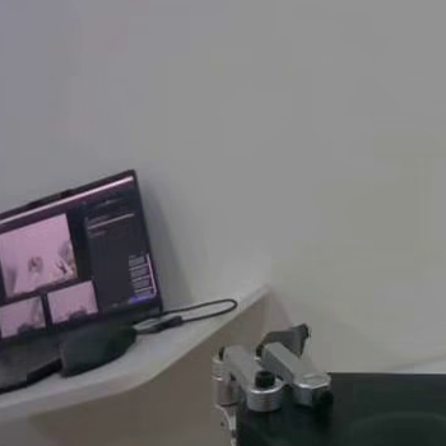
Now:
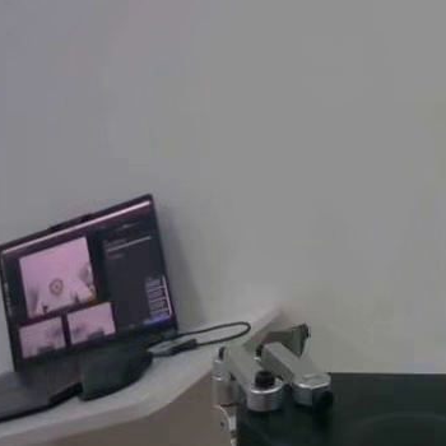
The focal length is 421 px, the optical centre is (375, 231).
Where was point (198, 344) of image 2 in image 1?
[183, 321]
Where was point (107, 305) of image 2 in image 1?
[89, 283]
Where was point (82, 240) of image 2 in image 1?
[62, 217]
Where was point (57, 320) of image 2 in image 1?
[37, 299]
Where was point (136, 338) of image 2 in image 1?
[120, 316]
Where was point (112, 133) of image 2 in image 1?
[92, 106]
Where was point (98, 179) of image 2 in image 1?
[78, 153]
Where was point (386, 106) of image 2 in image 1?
[376, 80]
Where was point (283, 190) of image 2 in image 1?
[270, 166]
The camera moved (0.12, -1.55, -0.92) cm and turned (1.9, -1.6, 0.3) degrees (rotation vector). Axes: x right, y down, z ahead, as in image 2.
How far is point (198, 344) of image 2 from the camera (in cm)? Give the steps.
In image 1: (183, 321)
Lens distortion: small
Corrected for the turn = (183, 321) rotated by (-1.9, 1.6, -0.3) degrees = (196, 335)
Shift in y = 335 - 344 = -9 px, too small to triangulate
Depth by eye ≈ 59.3 cm
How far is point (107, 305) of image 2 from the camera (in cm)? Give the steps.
In image 1: (89, 283)
Lens distortion: small
Corrected for the turn = (89, 283) rotated by (-1.9, 1.6, -0.3) degrees = (105, 298)
Shift in y = 298 - 305 = -7 px, too small to triangulate
Depth by eye ≈ 76.6 cm
